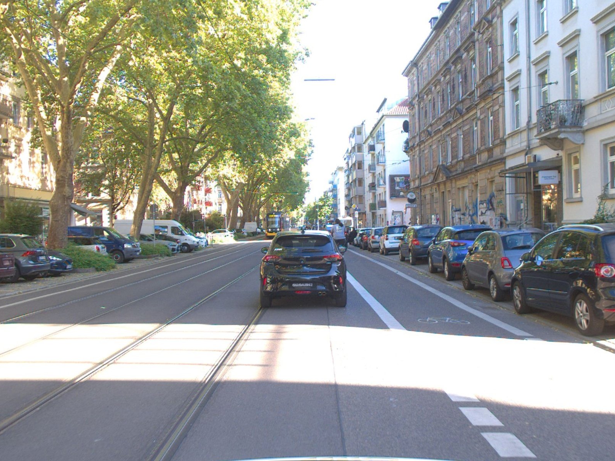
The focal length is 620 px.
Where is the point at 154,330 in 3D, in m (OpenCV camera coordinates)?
(-2.40, 1.49, 9.76)

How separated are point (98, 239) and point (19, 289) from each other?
1177 cm

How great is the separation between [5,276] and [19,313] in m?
8.47

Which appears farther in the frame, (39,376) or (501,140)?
(501,140)

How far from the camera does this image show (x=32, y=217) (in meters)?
40.9

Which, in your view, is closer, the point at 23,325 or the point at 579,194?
the point at 23,325

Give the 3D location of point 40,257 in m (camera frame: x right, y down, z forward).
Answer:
(-9.55, 0.94, 22.36)

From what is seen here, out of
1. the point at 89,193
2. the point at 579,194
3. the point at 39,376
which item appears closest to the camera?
the point at 39,376

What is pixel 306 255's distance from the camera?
11.4 m

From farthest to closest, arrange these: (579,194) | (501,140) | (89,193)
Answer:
1. (89,193)
2. (501,140)
3. (579,194)

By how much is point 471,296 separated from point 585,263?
5561 millimetres

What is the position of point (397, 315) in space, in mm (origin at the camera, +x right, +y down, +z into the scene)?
(1609, 1453, 11113)

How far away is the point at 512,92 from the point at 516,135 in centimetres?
216

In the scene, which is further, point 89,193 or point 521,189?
point 89,193

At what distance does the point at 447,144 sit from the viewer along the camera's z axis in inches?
1757

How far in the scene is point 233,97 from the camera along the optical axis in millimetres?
28619

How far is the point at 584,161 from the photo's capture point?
23.2 metres

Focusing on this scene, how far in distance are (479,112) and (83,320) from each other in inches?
1165

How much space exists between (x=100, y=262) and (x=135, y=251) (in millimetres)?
6288

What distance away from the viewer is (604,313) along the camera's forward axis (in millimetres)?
8746

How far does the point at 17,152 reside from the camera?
4808 centimetres

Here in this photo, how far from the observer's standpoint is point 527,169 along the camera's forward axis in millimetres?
26645

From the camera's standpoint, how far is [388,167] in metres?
76.1
